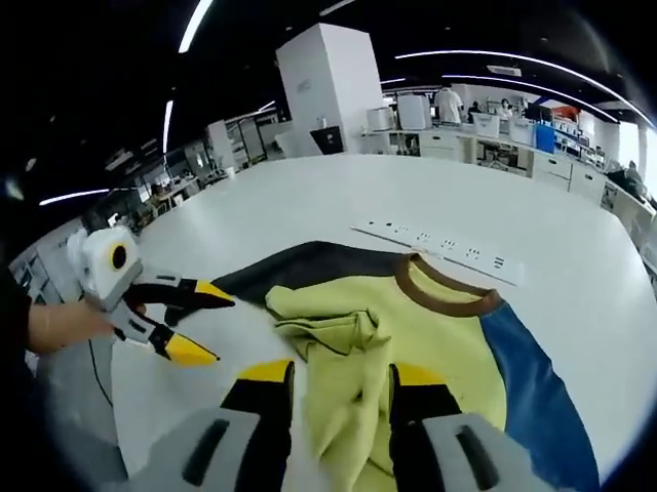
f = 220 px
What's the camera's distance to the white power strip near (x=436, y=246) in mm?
306 millimeters
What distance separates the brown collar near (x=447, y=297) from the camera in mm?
224 millimeters
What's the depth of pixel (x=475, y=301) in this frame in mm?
207 millimeters
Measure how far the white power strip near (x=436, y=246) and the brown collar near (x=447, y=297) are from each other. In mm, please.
108 millimeters
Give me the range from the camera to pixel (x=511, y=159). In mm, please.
2733 millimeters
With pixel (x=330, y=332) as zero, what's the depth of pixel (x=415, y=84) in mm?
3786 millimeters
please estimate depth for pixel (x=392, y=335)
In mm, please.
203 millimeters
